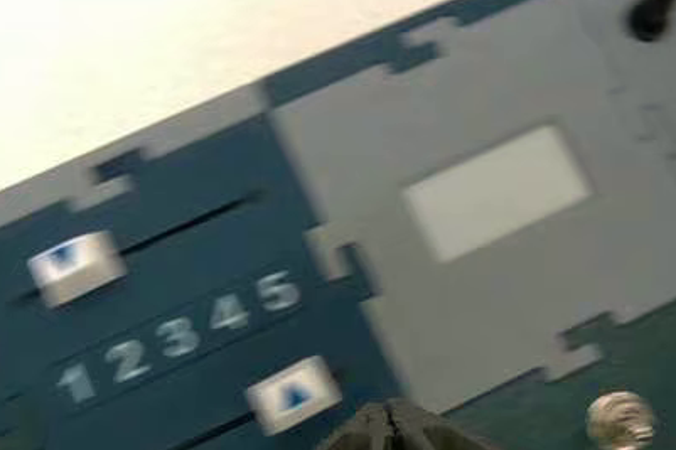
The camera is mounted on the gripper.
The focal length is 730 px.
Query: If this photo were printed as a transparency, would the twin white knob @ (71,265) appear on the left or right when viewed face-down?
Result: Right
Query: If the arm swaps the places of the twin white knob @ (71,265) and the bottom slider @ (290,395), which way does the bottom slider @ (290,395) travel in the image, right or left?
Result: Left
